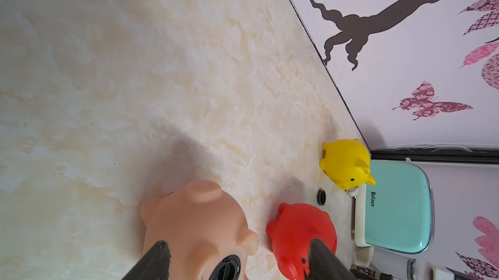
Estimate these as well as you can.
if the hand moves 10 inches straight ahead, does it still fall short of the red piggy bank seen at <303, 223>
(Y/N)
N

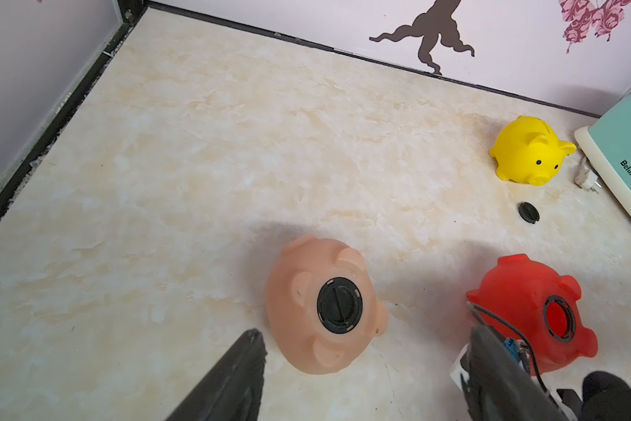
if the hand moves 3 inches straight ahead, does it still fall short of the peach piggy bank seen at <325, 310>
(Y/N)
Y

